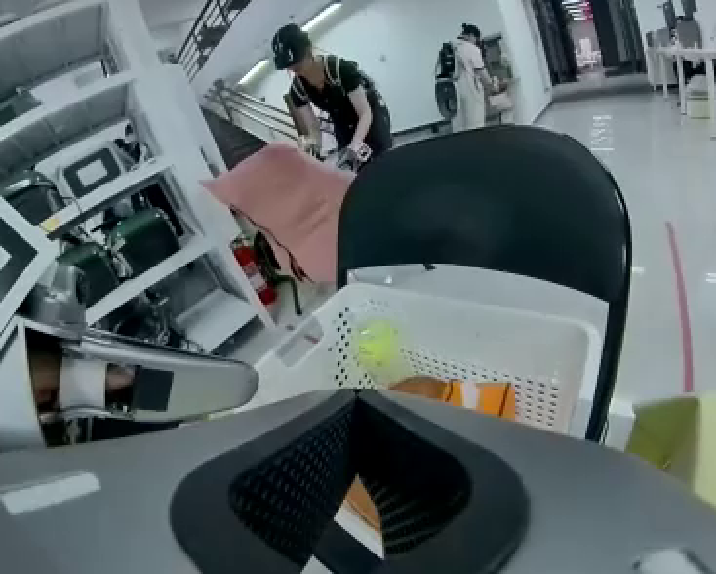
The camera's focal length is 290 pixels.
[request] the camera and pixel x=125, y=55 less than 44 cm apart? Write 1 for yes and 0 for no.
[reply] 0
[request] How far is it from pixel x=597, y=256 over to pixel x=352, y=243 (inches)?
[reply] 14.3 in
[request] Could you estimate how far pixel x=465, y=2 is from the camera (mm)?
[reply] 2478 mm
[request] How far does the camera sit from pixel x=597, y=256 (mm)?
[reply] 258 mm
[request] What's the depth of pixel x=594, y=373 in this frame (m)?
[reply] 0.204 m
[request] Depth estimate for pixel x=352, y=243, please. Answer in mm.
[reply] 504 mm
